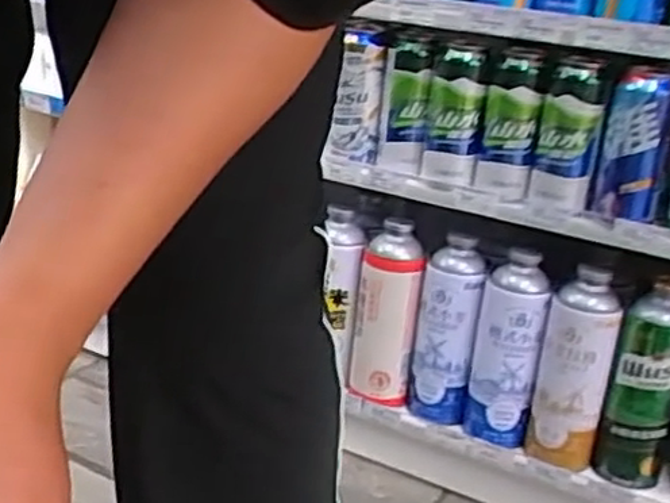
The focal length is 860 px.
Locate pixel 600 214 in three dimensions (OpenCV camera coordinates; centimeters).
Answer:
(29.1, -4.1, 94.6)

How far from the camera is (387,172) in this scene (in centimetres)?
106.9

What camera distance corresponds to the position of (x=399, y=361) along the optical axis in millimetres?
1098

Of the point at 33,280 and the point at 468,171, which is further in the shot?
the point at 468,171

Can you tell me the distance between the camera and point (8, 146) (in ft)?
1.903

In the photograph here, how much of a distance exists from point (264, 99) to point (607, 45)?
57.4 cm

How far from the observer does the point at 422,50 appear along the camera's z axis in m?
1.012

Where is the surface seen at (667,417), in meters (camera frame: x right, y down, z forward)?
(0.382, 0.190, 0.991)

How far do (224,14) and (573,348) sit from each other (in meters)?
0.727

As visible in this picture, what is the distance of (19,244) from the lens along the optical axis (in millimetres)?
364

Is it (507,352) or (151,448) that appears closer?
(151,448)

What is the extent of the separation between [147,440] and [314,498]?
0.408 ft

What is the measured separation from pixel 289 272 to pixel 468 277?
0.573 metres

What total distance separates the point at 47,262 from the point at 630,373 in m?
0.817

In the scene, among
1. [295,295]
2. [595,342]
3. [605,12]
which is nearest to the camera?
[295,295]

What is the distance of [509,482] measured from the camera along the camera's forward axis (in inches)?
41.78

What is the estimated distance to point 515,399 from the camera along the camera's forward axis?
1047 millimetres

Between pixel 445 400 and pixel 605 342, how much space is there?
9.00 inches

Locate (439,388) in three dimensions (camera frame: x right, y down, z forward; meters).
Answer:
(0.134, 0.176, 1.105)

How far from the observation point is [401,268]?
3.568ft

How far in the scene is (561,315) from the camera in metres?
1.011

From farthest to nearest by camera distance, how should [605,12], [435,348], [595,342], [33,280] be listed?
[435,348] > [595,342] > [605,12] > [33,280]

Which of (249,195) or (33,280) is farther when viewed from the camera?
(249,195)
